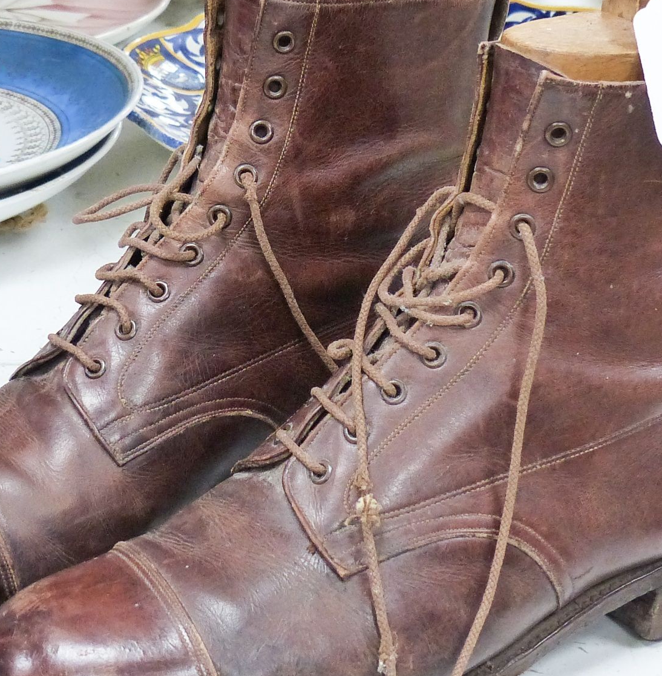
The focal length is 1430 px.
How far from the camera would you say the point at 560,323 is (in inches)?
22.1

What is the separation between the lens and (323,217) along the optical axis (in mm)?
664

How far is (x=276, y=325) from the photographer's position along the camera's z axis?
0.67 m

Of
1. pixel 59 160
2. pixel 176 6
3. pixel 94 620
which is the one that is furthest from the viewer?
pixel 176 6

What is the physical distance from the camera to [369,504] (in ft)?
1.79

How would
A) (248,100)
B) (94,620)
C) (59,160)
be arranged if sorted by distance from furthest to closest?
(59,160), (248,100), (94,620)

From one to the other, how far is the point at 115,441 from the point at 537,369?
0.19m

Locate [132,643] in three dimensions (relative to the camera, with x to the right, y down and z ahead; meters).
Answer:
(-0.07, 0.11, 0.52)

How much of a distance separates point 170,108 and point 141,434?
461 millimetres

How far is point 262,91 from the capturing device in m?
0.63

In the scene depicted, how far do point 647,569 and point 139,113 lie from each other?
0.53 m

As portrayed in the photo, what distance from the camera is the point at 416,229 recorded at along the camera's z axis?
2.30ft

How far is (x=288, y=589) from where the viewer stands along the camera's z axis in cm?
54

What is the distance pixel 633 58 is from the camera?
1.76ft

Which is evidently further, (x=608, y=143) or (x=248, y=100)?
(x=248, y=100)

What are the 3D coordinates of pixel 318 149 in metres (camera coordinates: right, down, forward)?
(-0.01, -0.09, 0.65)

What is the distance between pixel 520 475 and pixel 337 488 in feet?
0.24

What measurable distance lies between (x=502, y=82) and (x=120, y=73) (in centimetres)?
50

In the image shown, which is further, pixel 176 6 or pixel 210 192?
pixel 176 6

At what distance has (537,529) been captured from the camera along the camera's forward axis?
570 mm

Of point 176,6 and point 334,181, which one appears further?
point 176,6

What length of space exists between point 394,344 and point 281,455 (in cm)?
6

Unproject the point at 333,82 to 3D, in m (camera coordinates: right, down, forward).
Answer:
(0.00, -0.11, 0.64)
